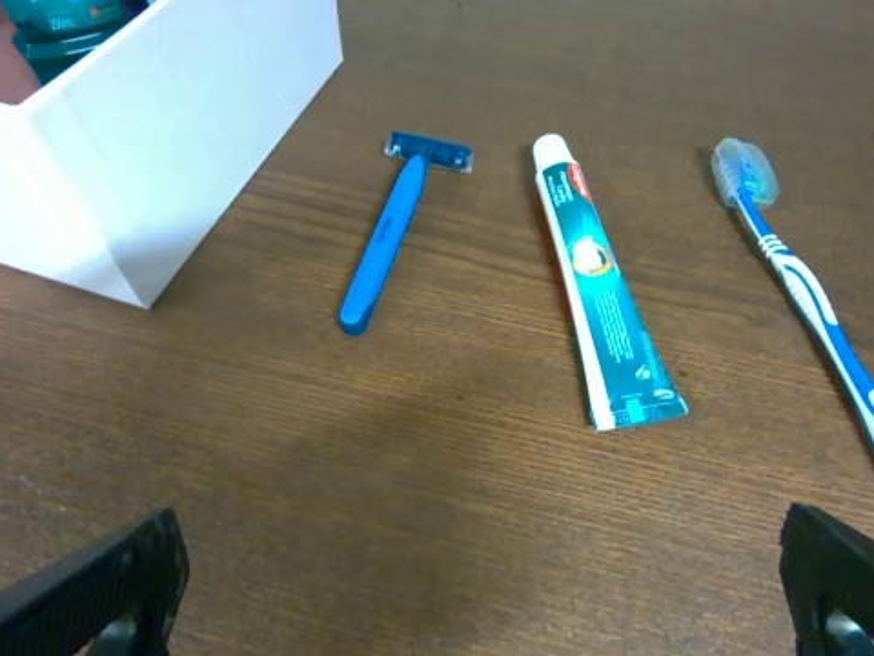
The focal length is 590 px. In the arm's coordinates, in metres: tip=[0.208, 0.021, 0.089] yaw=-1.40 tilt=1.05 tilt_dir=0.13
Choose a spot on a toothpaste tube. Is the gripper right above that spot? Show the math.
Toothpaste tube: at (634, 399)
Going straight down, the gripper lands at: (447, 635)
Gap right in the picture ≈ 0.066 m
Gap up in the picture ≈ 0.077 m
Picture right, in the arm's axes = (cos(yaw), sin(yaw)) = (cos(-1.40), sin(-1.40)) = (0.170, -0.985)
Picture up, in the arm's axes = (-sin(yaw), cos(yaw)) = (0.985, 0.170)
Move = gap right × picture right + gap up × picture up = 0.066 × (0.170, -0.985) + 0.077 × (0.985, 0.170) = (0.087, -0.052) m
Goal = tip + move = (0.208, 0.021) + (0.087, -0.052) = (0.295, -0.031) m
Distance to move = √(0.087² + (-0.052)²) = 0.101 m
Lined up (within 0.02 m)? 0.101 ≥ 0.02, so no
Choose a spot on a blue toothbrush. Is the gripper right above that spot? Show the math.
Blue toothbrush: at (743, 175)
Going straight down, the gripper lands at: (447, 635)
Gap right in the picture ≈ 0.137 m
Gap up in the picture ≈ 0.199 m
Picture right, in the arm's axes = (cos(yaw), sin(yaw)) = (cos(-1.40), sin(-1.40)) = (0.170, -0.985)
Picture up, in the arm's axes = (-sin(yaw), cos(yaw)) = (0.985, 0.170)
Move = gap right × picture right + gap up × picture up = 0.137 × (0.170, -0.985) + 0.199 × (0.985, 0.170) = (0.219, -0.101) m
Goal = tip + move = (0.208, 0.021) + (0.219, -0.101) = (0.427, -0.080) m
Distance to move = √(0.219² + (-0.101)²) = 0.241 m
Lined up (within 0.02 m)? 0.241 ≥ 0.02, so no
